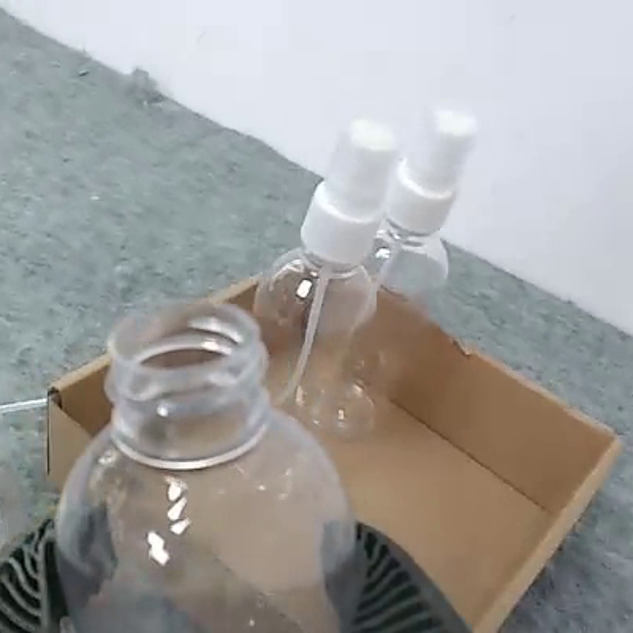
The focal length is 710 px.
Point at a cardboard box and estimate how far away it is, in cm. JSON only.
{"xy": [477, 470], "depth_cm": 32.0}
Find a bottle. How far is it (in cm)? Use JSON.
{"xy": [206, 529], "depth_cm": 9.6}
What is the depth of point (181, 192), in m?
0.434
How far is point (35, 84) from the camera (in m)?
0.495
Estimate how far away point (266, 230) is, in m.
0.422
